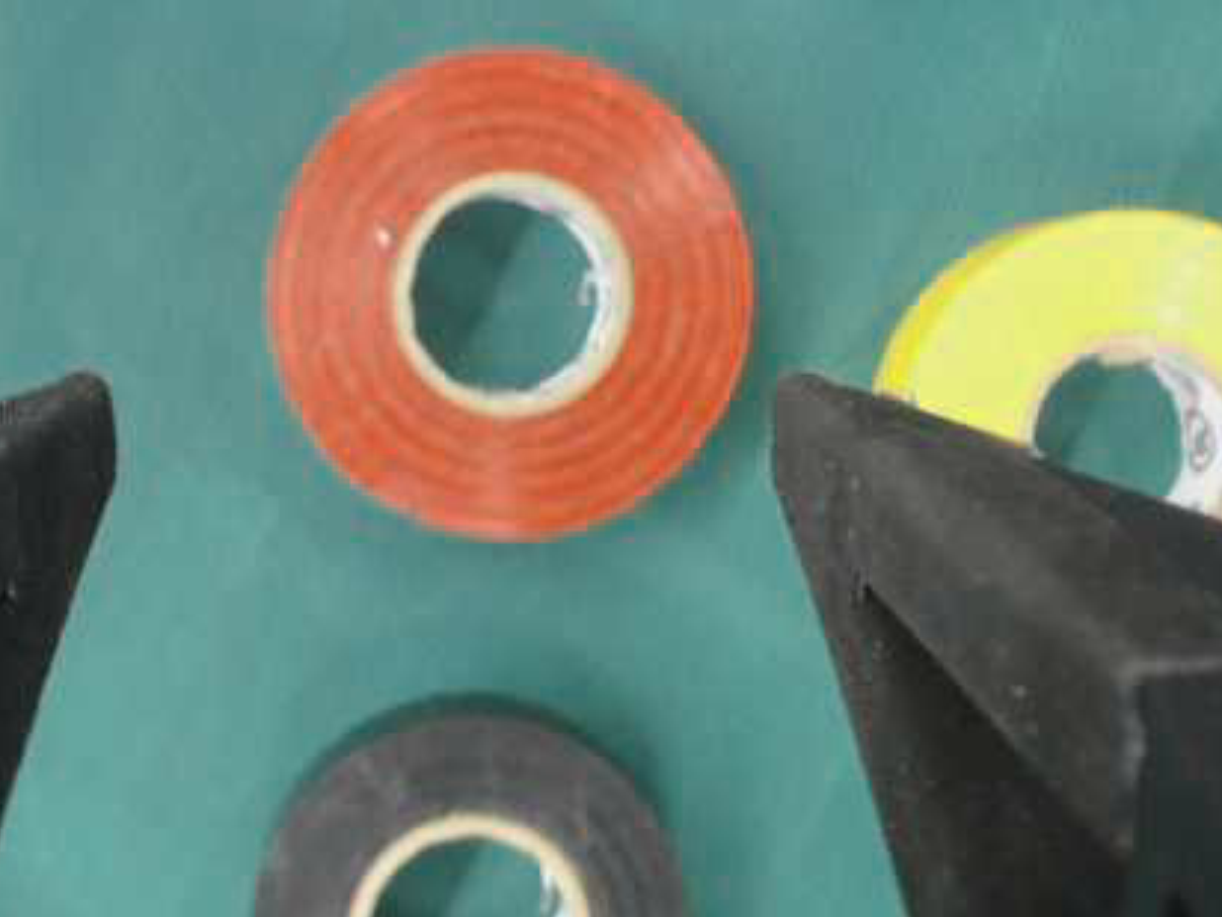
object width the orange tape seen at column 547, row 129:
71 millimetres
